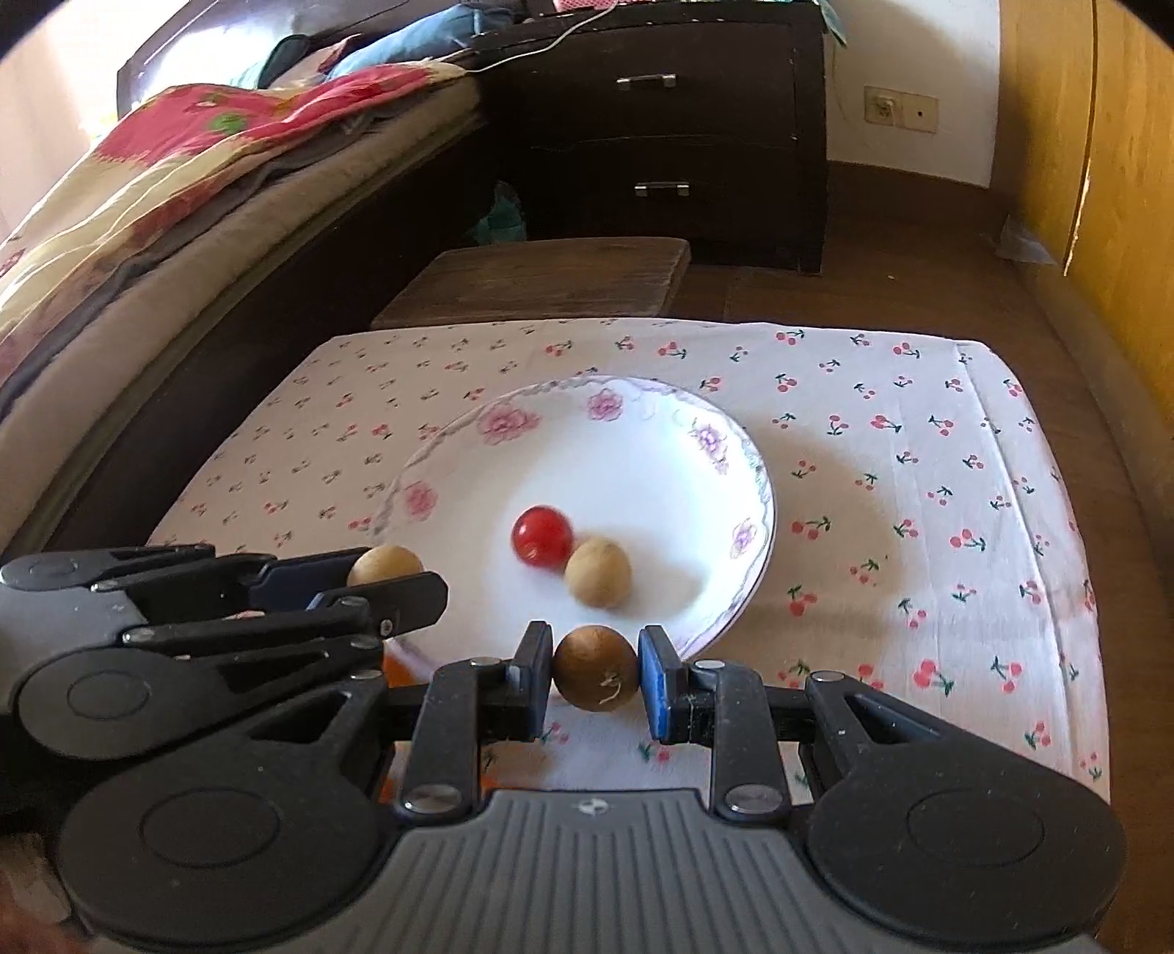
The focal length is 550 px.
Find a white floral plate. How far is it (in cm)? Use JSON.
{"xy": [661, 426], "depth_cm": 27.6}
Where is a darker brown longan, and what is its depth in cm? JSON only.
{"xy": [595, 666], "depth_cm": 12.7}
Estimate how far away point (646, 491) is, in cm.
26.4
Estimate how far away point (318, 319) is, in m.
0.51
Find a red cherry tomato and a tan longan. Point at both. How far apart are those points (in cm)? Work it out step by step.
Red cherry tomato: pixel (541, 534), depth ~ 23.4 cm
Tan longan: pixel (599, 571), depth ~ 21.5 cm
Offset in the image plane ~ 2.8 cm
Depth offset = 23.4 - 21.5 = 1.9 cm
Distance = sqrt(offset in the image plane**2 + depth offset**2) = sqrt(2.8**2 + 1.9**2) = 3.4 cm
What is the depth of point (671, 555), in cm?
23.8
